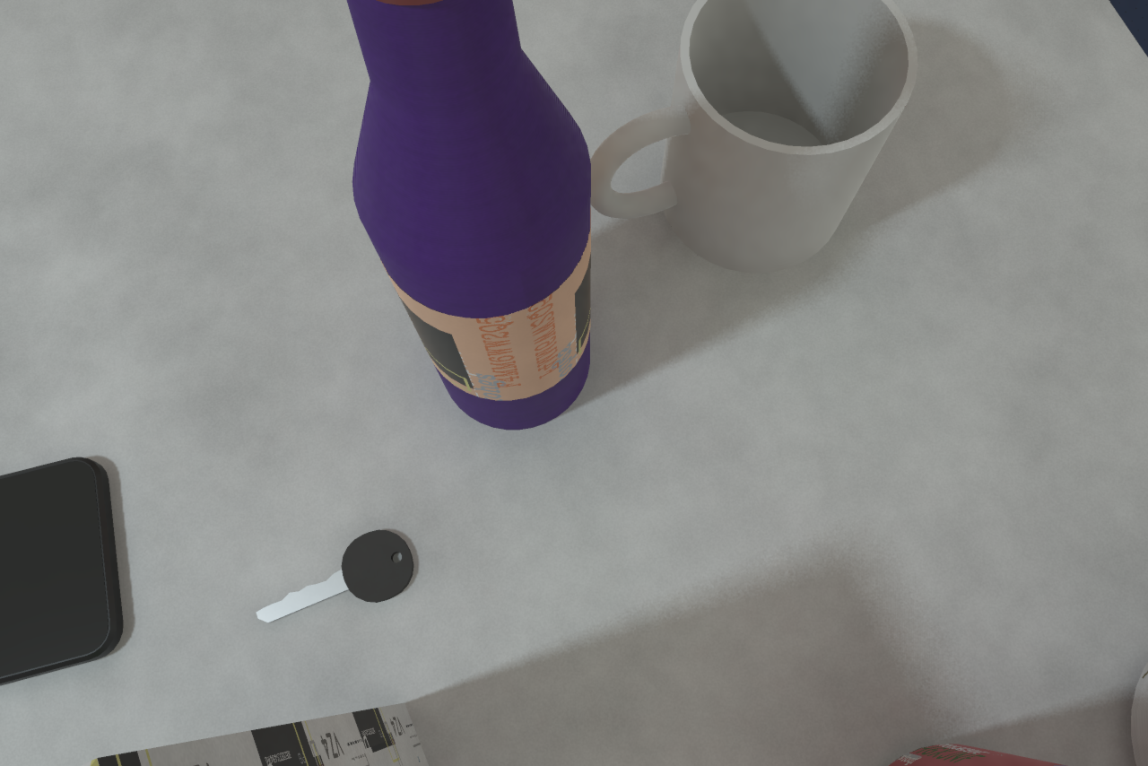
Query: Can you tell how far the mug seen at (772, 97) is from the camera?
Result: Roughly 37.1 centimeters.
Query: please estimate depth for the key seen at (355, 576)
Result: Roughly 32.5 centimeters.
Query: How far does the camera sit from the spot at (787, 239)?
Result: Roughly 33.5 centimeters.
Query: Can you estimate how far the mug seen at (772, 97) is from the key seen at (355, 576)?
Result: Roughly 25.5 centimeters.
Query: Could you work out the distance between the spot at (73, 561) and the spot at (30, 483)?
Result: Roughly 3.6 centimeters.
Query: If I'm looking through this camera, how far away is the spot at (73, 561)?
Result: Roughly 32.3 centimeters.
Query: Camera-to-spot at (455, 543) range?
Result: Roughly 33.1 centimeters.
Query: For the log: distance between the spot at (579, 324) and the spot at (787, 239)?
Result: Roughly 10.2 centimeters.
